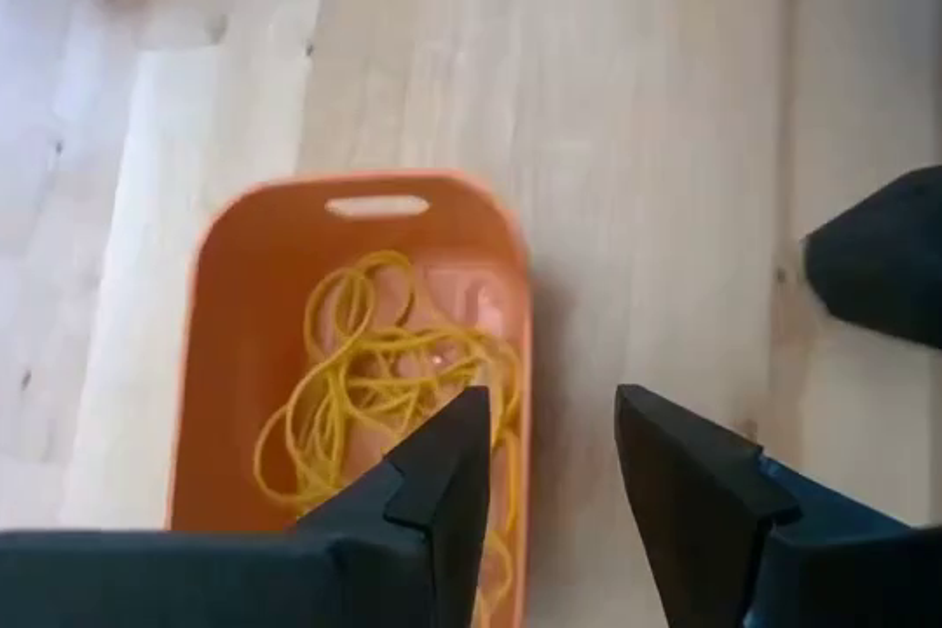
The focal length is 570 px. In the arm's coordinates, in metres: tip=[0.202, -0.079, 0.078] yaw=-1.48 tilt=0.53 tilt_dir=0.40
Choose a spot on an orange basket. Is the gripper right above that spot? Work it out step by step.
Orange basket: at (279, 241)
Going straight down, the gripper lands at: (573, 413)
Offset right in the picture: about -0.096 m
Offset up in the picture: about 0.057 m
Picture right, in the arm's axes = (cos(yaw), sin(yaw)) = (cos(-1.48), sin(-1.48)) = (0.091, -0.996)
Picture up, in the arm's axes = (-sin(yaw), cos(yaw)) = (0.996, 0.091)
Move = offset right * picture right + offset up * picture up = -0.096 * (0.091, -0.996) + 0.057 * (0.996, 0.091) = (0.048, 0.101) m
Goal = tip + move = (0.202, -0.079) + (0.048, 0.101) = (0.250, 0.022) m
Length of the move = sqrt(0.048^2 + 0.101^2) = 0.112 m
Lined up (within 0.02 m)? 0.112 >= 0.02, so no
